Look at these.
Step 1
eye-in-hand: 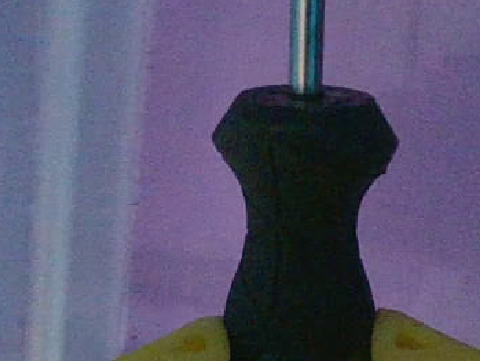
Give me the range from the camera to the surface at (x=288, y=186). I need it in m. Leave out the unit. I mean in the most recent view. 0.077
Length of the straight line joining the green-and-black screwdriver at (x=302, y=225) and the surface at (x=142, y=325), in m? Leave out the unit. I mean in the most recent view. 0.141
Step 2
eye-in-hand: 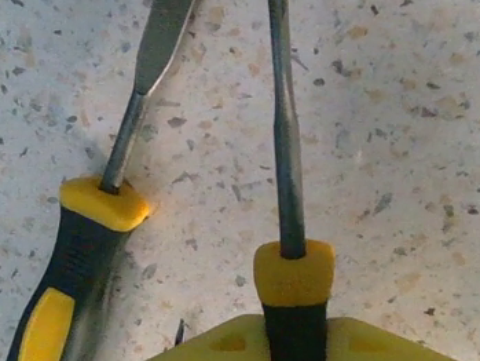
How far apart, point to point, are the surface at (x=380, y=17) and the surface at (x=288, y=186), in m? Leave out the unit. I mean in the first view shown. 0.096
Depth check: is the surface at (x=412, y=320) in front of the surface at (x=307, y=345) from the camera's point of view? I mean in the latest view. No
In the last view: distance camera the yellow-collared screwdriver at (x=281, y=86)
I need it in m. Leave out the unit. 0.100
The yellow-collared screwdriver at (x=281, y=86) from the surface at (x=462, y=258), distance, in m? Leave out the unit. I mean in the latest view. 0.048
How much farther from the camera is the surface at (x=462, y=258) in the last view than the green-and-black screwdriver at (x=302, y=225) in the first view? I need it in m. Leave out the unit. 0.023
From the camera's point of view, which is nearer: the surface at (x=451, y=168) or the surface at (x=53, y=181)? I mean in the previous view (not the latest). surface at (x=451, y=168)
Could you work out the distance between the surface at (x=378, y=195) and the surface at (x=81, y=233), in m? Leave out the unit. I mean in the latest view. 0.059
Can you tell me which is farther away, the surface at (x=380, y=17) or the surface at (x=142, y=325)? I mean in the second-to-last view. surface at (x=142, y=325)
